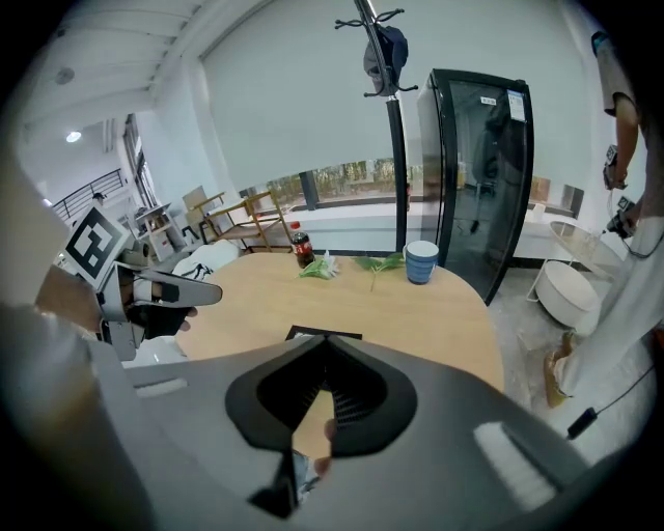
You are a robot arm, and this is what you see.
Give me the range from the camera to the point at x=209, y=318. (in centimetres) 38.2 cm.
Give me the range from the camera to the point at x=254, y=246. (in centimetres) 147.8 cm.
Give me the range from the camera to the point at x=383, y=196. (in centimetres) 115.0 cm.
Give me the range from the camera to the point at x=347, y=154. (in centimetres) 96.2 cm.
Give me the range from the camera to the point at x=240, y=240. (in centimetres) 146.7 cm.
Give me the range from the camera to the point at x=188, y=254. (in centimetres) 117.6 cm.
